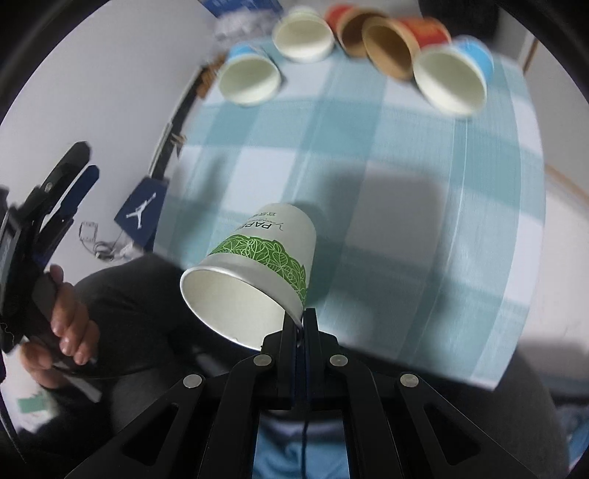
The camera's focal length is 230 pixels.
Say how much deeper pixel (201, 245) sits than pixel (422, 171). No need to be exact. Roughly 83mm.
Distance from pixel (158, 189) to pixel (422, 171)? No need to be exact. Roughly 922mm.
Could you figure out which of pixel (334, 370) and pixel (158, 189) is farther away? Pixel (158, 189).
